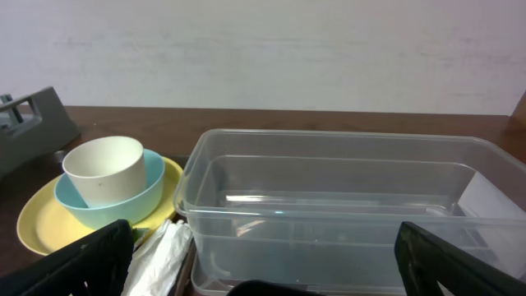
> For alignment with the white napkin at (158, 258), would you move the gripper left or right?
Left, I think.
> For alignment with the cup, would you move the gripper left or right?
Left, I think.
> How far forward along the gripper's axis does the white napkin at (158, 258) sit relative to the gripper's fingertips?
0.111 m more.
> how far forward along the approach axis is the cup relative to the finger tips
I'd say 0.196 m.
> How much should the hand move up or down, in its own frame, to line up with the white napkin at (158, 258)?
It's 0.128 m down.
